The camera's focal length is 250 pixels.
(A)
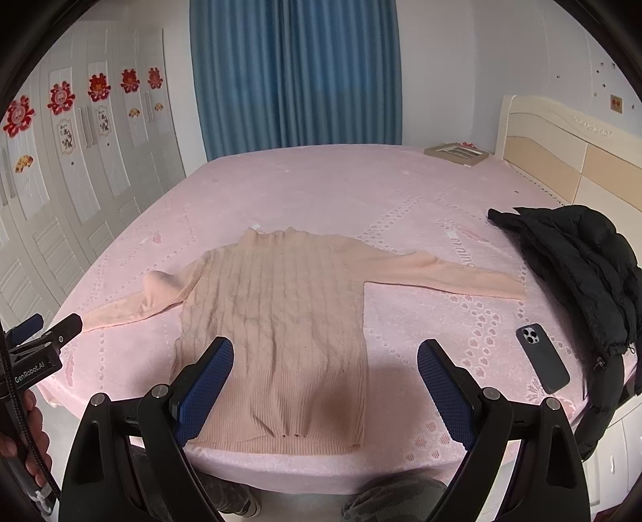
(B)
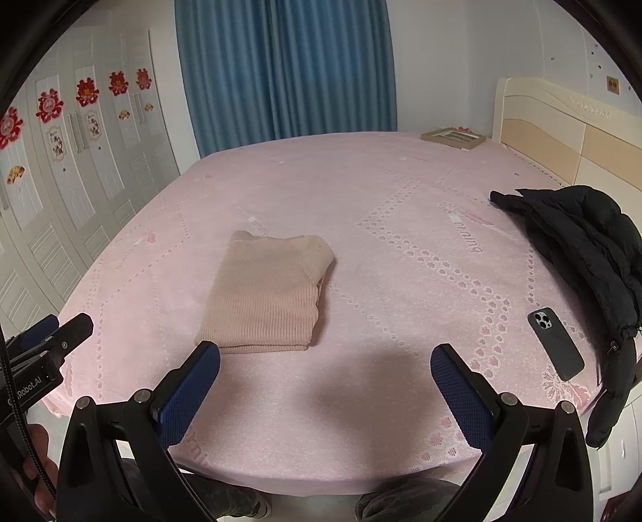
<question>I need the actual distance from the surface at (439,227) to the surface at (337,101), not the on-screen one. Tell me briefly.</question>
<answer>Looks like 185.4 centimeters.</answer>
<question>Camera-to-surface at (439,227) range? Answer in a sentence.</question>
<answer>It's 56.2 centimeters away.</answer>
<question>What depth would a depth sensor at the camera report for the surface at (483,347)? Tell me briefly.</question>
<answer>31.5 centimeters from the camera.</answer>
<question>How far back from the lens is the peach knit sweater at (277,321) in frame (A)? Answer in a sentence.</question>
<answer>Its depth is about 41.8 centimeters.</answer>
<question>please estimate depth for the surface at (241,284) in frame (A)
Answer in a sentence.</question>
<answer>The camera is 49.3 centimeters from the surface at (241,284) in frame (A).</answer>
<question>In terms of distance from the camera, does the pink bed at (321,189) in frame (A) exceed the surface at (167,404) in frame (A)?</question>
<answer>yes</answer>
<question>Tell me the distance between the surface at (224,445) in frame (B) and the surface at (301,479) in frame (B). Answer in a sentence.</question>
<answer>They're about 10.8 centimeters apart.</answer>
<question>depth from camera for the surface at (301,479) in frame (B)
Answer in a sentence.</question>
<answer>That's 21.4 centimeters.</answer>
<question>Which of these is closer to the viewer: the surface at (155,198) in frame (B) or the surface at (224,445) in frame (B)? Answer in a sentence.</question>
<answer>The closer one is the surface at (224,445) in frame (B).</answer>
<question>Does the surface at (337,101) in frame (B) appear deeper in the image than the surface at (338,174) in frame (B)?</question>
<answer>yes</answer>
